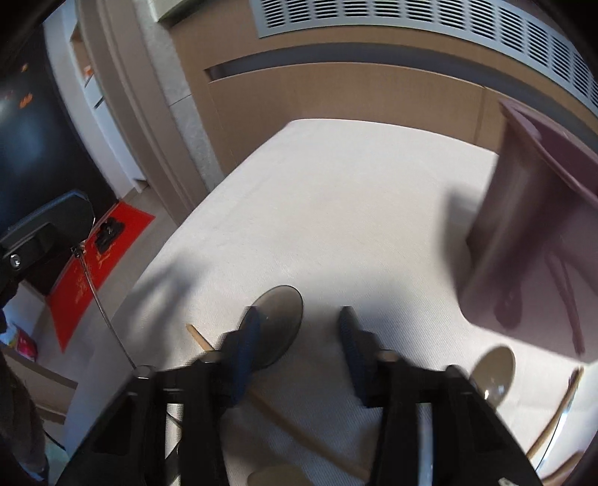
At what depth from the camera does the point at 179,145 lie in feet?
1.26

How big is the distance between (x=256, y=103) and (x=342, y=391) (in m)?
0.41

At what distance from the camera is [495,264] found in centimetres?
7.7

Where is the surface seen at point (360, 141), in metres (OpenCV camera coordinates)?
(0.072, -0.131, 0.238)

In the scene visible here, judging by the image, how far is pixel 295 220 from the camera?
7.02 inches

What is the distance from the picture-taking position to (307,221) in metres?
0.18

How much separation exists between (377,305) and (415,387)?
0.226 ft

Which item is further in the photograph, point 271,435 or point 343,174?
point 343,174

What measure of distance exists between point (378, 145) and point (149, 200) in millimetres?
1549

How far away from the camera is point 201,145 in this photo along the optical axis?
0.44 meters

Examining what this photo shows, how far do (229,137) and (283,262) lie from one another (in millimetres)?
387

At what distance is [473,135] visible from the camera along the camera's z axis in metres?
0.20

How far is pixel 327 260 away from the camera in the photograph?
151 millimetres

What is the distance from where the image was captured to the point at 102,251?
1.07 metres

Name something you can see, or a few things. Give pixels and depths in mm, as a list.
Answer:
- wooden stick (284, 422): 95 mm
- cloth-covered desk (336, 194): 189 mm
- dark spoon (280, 321): 128 mm

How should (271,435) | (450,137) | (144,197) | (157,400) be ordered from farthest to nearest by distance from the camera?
(144,197) > (450,137) > (271,435) > (157,400)

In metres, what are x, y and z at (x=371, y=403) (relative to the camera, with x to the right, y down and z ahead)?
(0.026, 0.053, 0.066)

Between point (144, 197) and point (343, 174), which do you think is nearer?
point (343, 174)
